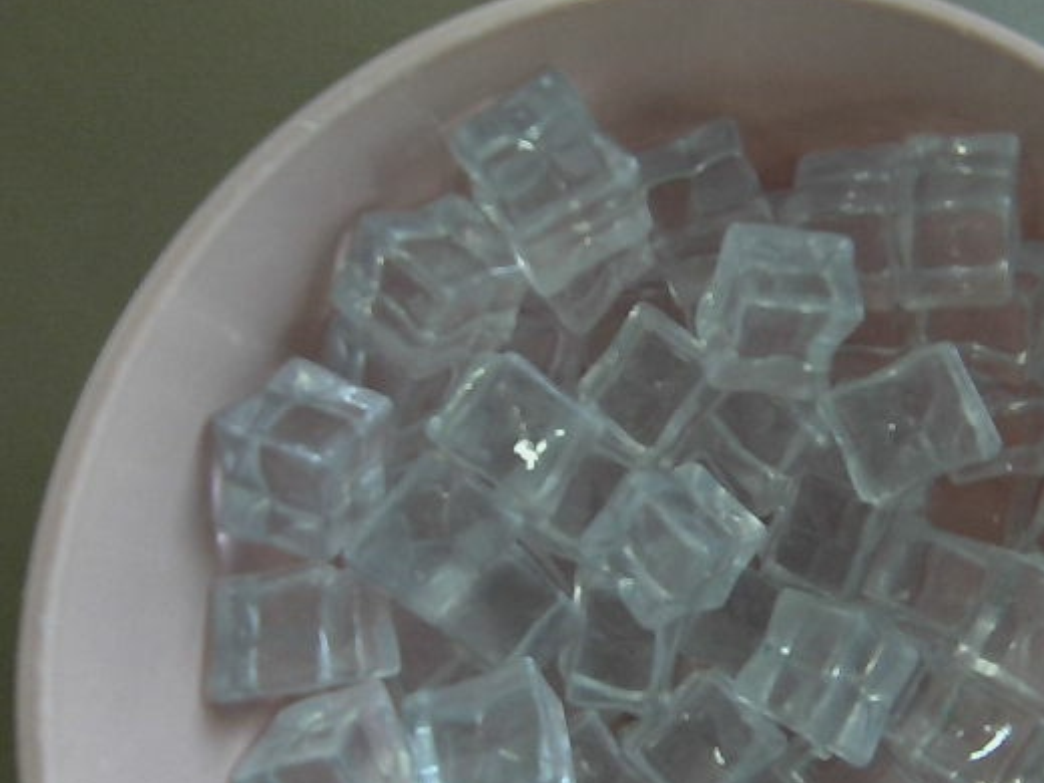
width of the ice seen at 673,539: 1 inch
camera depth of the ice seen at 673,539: 7 inches
